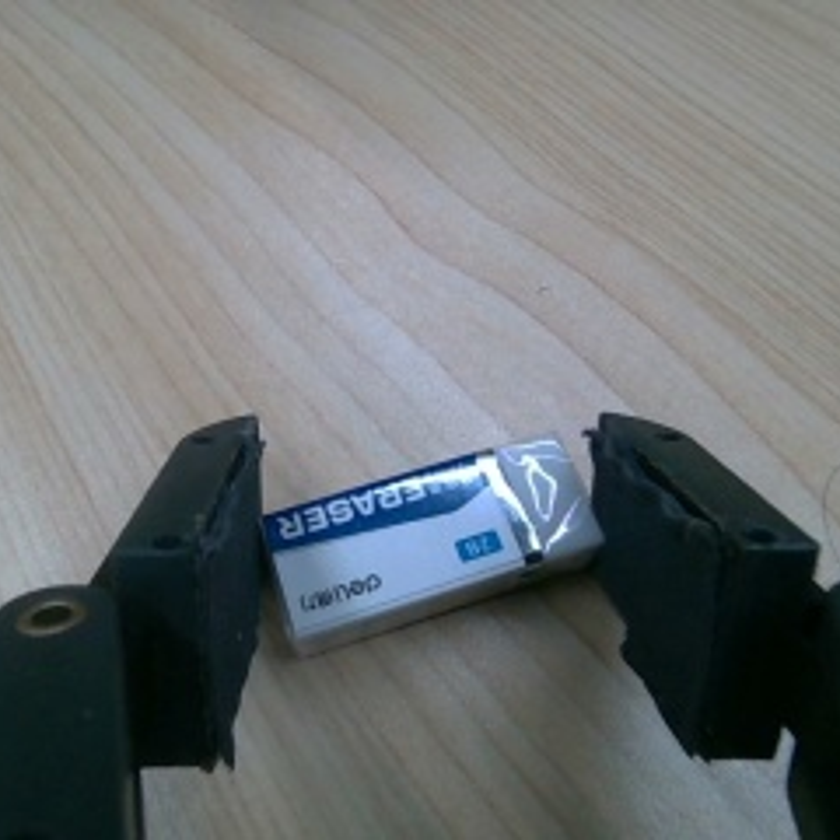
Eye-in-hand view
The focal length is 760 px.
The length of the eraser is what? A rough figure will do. Approx. 4 centimetres
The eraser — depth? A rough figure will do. Approx. 9 centimetres
